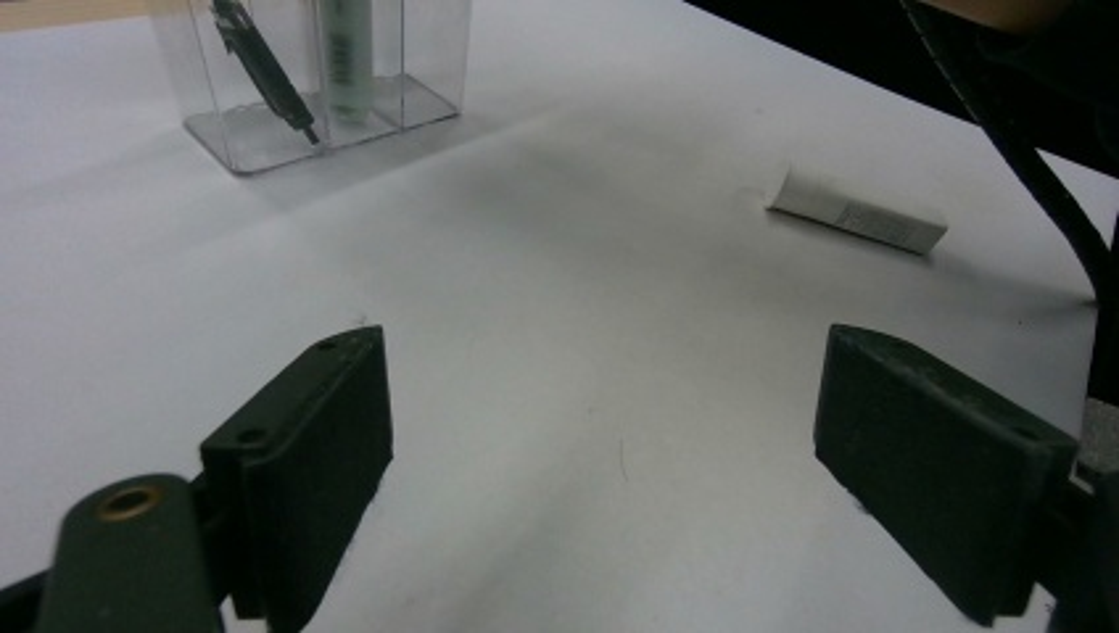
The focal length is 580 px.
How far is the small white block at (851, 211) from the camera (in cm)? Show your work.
Physical size ≈ 8.9 cm
Edges: (779, 189), (940, 239)
Size in pixels = √((940 − 779)² + (239 − 189)²) = 169 px
Depth = focal length × physical size ÷ size in pixels = 580 × 8.9 ÷ 169 = 30.5 cm
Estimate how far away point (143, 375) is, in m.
0.172
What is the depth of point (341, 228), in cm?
23.6
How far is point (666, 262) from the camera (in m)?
0.260
